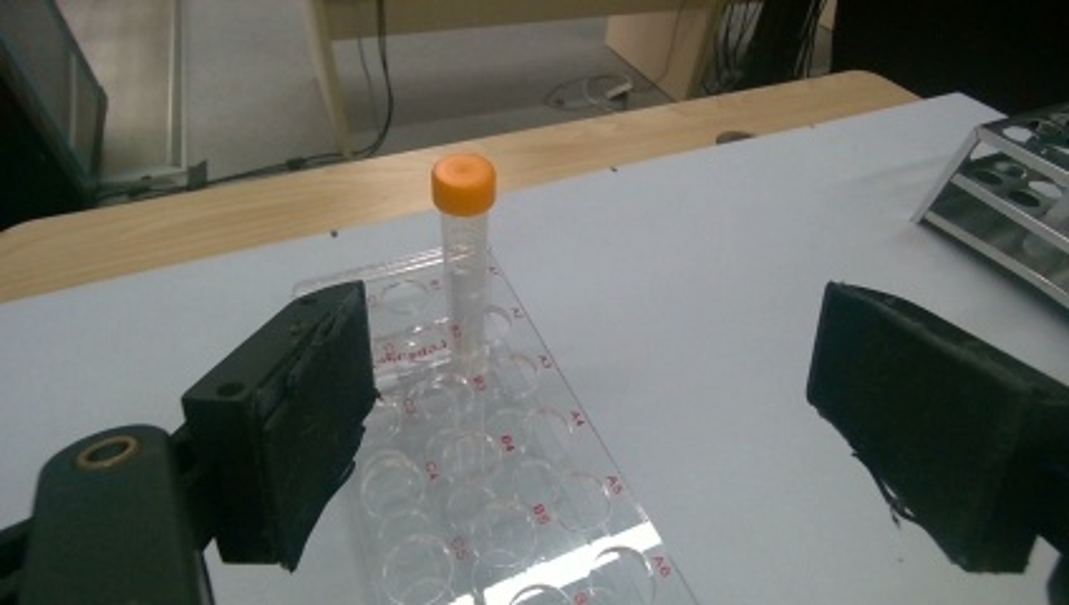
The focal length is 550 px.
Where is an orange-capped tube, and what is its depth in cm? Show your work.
Location: (462, 175)
Endpoints: (463, 155), (463, 374)
Apparent size = 374 - 155 = 219 px
Actual size ≈ 7.4 cm
Distance = focal length × actual size / apparent size = 550 × 7.4 / 219 = 18.6 cm
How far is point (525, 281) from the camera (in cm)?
31.6
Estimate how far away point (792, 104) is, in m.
0.54
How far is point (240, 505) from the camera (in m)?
0.07
